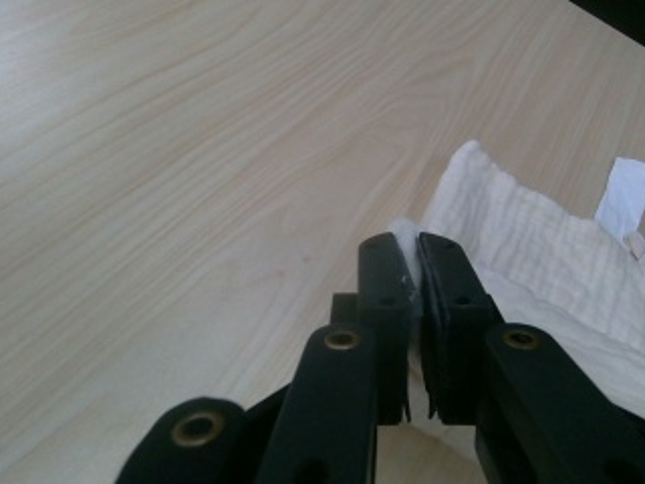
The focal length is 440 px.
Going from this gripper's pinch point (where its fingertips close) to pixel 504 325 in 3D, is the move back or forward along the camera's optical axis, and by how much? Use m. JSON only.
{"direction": "back", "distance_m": 0.040}

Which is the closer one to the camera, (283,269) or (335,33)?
(283,269)

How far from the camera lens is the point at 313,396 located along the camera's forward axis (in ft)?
0.194

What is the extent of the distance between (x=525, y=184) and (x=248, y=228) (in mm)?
178

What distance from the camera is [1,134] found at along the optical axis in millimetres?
220

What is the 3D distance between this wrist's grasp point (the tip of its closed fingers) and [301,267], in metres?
0.106

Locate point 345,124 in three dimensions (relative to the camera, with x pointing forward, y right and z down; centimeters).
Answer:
(26.8, 1.5, -7.2)

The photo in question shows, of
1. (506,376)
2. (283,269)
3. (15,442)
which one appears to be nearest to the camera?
(506,376)

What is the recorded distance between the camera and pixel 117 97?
0.802ft

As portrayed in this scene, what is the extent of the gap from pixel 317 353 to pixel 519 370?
30 mm

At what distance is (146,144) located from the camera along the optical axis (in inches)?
9.17

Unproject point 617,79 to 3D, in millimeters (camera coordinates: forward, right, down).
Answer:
(361, 261, -144)

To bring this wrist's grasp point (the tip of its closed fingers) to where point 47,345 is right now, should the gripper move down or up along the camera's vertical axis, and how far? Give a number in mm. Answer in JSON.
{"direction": "down", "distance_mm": 32}

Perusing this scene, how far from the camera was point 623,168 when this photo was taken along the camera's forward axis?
0.979 feet

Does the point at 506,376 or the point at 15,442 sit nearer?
the point at 506,376

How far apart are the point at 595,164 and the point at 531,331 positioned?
0.288m

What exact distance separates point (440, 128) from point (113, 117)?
0.192 meters

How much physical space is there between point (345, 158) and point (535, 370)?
205mm

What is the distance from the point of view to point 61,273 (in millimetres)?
192

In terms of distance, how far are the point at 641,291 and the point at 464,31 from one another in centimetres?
24.4

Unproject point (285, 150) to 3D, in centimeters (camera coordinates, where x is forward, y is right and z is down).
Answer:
(24.8, -2.0, -5.1)

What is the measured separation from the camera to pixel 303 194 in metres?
0.235

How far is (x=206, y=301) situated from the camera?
196 mm

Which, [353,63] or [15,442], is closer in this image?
[15,442]

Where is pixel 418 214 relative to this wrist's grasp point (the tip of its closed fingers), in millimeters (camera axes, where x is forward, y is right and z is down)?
(131, 34, -23)

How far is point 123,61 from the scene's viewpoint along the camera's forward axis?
0.848 feet

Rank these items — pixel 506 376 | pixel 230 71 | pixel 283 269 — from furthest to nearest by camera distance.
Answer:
pixel 230 71 > pixel 283 269 > pixel 506 376
